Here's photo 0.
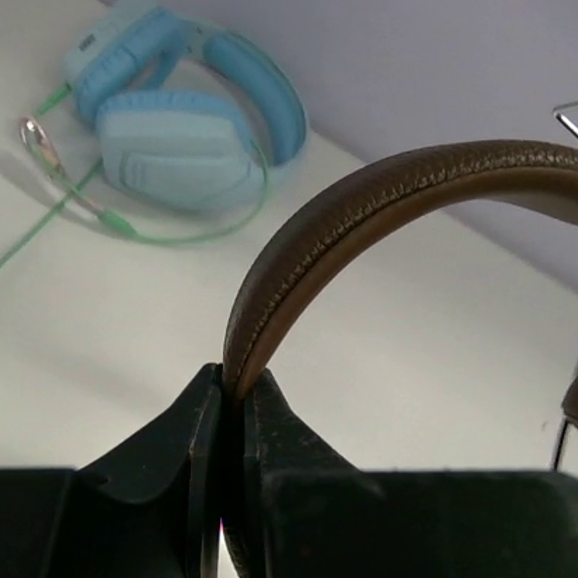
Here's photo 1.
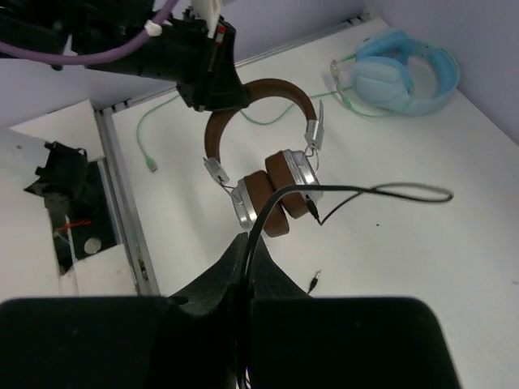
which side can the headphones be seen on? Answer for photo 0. left
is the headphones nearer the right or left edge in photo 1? right
